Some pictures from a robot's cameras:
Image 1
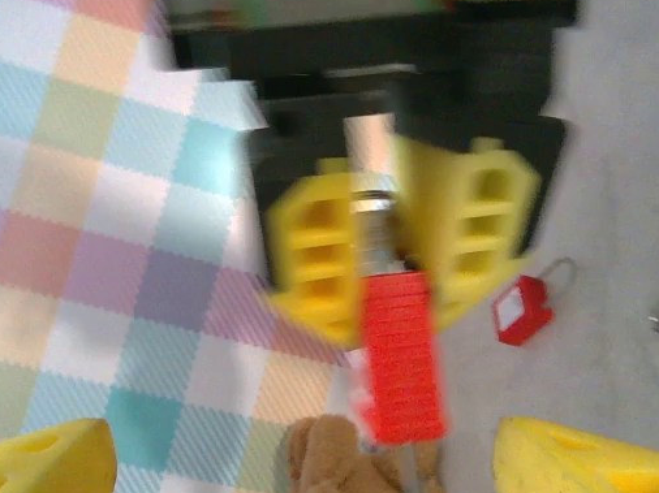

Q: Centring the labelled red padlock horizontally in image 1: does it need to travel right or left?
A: Left.
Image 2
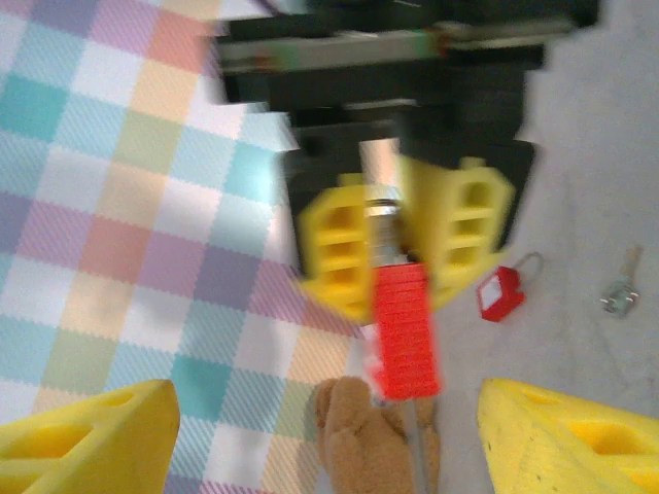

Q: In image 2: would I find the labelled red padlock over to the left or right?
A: Right.
